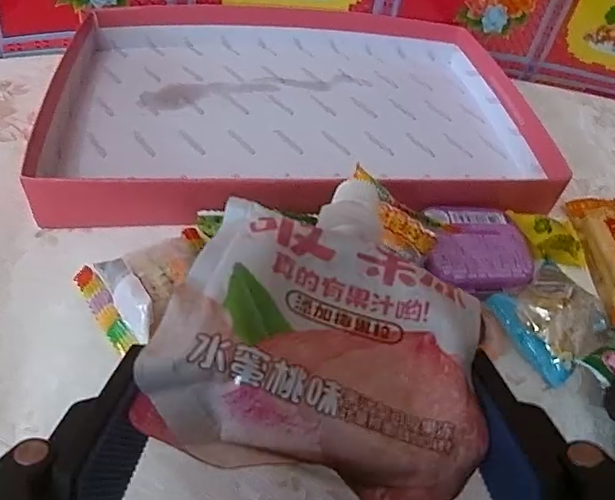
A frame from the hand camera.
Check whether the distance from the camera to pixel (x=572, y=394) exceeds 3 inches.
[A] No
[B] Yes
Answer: [B]
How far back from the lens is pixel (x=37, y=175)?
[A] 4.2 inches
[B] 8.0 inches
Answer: [B]
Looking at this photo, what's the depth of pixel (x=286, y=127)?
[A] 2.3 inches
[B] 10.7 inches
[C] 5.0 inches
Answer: [B]
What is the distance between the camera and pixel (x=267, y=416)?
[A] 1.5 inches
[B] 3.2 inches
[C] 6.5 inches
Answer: [B]
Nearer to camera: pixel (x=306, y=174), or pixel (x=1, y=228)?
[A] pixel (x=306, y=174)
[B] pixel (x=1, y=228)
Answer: [B]
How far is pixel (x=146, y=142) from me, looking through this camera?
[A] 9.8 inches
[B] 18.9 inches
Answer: [A]
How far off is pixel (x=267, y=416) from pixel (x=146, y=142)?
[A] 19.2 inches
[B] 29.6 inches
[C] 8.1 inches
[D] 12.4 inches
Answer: [C]
